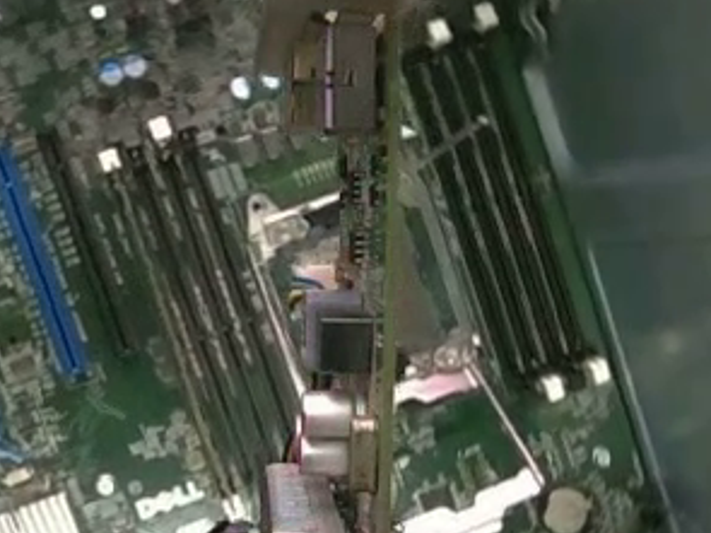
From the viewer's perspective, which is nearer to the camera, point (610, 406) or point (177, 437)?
point (177, 437)

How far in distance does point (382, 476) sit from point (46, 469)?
0.845 ft

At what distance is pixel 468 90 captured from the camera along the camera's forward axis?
1.274 ft

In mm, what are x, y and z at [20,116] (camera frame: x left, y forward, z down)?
(128, 352, -57)

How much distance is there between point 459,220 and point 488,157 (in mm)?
28

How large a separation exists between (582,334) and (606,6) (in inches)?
5.52

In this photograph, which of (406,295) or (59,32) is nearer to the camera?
(59,32)

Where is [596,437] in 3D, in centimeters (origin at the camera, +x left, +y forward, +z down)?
(-10.0, 40.7, 7.2)

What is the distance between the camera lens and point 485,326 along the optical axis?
39.4 cm

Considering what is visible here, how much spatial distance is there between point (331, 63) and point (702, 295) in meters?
0.22

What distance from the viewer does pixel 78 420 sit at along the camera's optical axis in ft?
1.17

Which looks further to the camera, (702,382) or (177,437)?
(177,437)

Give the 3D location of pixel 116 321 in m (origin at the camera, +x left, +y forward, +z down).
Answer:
(0.092, 0.357, 0.021)

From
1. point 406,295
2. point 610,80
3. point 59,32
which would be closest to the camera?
point 610,80

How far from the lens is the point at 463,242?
1.282 ft

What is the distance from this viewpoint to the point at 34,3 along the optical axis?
344mm

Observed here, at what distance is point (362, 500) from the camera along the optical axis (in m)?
0.14

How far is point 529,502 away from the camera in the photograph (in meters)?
0.40

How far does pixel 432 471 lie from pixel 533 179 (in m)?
0.13

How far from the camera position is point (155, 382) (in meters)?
0.36

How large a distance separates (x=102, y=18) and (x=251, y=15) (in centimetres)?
5.8

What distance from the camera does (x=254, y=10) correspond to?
1.219ft

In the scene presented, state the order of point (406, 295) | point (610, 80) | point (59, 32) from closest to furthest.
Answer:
point (610, 80) < point (59, 32) < point (406, 295)
